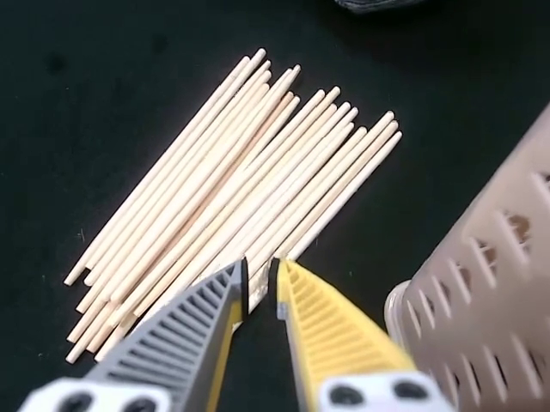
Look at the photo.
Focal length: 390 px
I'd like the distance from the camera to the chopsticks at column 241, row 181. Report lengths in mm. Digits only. 234
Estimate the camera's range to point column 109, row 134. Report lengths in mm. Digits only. 260
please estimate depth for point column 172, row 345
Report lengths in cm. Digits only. 9.4
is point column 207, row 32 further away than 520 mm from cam No
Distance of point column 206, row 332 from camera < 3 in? No
